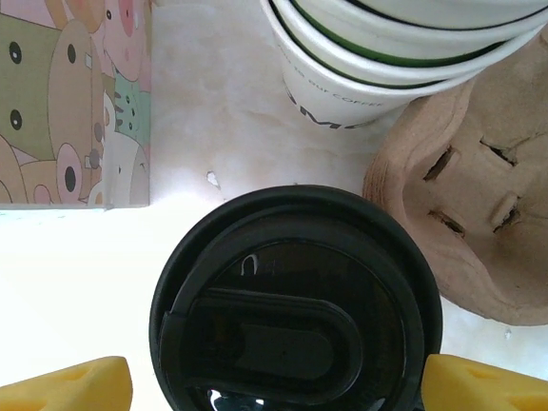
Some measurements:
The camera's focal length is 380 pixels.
Operator: From the jaws, how far left or right is the brown pulp carrier near (484,209)?
[a] right: 10.5 centimetres [b] left: 10.5 centimetres
Robot: [a] right: 10.5 centimetres
Operator: By how much should the gripper move forward to bring its tips level with the brown pulp carrier near (484,209)?
[a] 10.5 centimetres [b] 15.0 centimetres
Robot: [a] 10.5 centimetres
